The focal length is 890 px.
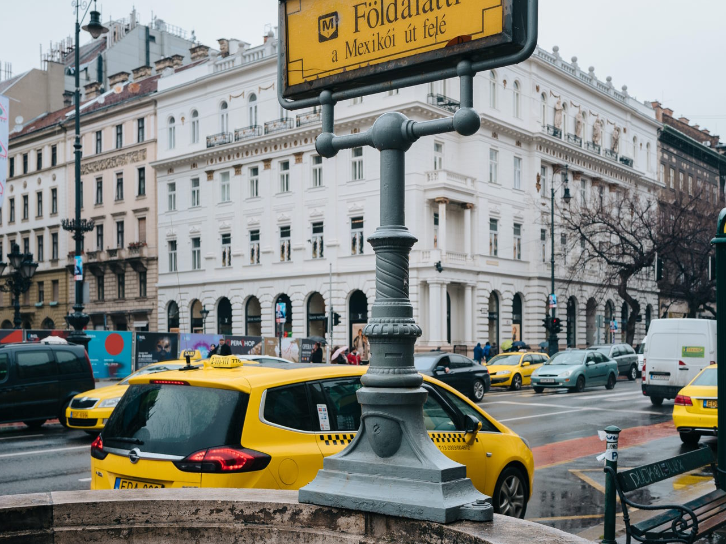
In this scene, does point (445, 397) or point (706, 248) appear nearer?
point (445, 397)

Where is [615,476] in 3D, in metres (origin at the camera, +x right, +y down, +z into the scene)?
(1.85, 1.50, 6.48)

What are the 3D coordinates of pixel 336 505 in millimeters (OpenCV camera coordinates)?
(-113, 1007, 3869)

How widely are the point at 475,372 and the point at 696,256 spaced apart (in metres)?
24.4

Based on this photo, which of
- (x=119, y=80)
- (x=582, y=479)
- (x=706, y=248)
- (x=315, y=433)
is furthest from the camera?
(x=119, y=80)

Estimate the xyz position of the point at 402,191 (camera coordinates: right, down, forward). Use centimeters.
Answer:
(18, -38, 414)

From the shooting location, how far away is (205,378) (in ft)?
22.4

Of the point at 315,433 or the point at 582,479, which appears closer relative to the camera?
the point at 315,433

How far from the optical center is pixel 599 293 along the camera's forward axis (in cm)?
5933

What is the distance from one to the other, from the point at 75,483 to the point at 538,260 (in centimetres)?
4507

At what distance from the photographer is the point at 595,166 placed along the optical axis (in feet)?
198

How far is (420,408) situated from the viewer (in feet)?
13.2

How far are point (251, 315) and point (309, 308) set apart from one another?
515cm

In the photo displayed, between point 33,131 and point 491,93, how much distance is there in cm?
3730

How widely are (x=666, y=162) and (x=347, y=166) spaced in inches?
1331

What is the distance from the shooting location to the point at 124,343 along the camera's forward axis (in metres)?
29.8

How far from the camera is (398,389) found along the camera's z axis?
12.9 ft

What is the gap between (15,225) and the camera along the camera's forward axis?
72.2 m

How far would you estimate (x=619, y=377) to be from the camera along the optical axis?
130 ft

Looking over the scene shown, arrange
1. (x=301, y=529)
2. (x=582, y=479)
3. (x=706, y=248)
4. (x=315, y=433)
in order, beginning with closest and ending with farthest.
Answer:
(x=301, y=529), (x=315, y=433), (x=582, y=479), (x=706, y=248)

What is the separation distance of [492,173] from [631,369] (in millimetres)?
16296

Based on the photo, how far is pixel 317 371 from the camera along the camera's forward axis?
7.38 meters

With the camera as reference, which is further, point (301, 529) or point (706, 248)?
point (706, 248)
